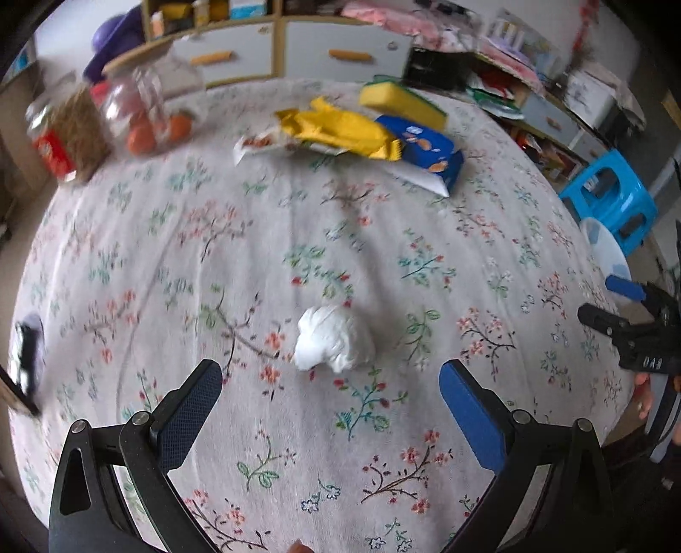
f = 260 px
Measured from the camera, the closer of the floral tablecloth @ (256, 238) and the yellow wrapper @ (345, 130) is the floral tablecloth.
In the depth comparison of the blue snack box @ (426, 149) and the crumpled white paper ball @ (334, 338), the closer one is the crumpled white paper ball.
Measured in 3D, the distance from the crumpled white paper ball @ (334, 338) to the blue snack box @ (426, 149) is 20.1 centimetres.
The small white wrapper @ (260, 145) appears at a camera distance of 19.1 centimetres.
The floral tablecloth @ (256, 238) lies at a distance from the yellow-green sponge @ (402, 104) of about 19.6 centimetres.
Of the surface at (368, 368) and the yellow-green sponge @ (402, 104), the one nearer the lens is the surface at (368, 368).
